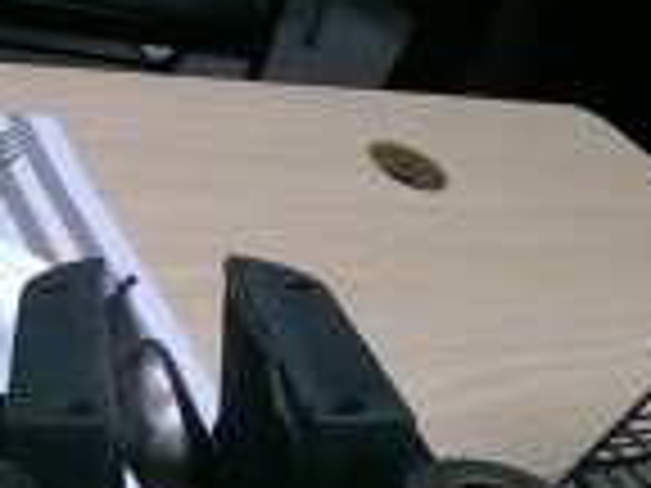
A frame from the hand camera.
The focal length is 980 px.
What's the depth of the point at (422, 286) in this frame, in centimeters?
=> Roughly 50.4 cm
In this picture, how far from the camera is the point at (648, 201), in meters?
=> Roughly 0.709 m
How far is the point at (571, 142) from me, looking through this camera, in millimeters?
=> Roughly 740 mm
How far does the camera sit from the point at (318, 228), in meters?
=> Roughly 0.508 m
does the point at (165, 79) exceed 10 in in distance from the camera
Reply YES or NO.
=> YES
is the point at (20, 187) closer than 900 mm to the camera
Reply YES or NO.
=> YES
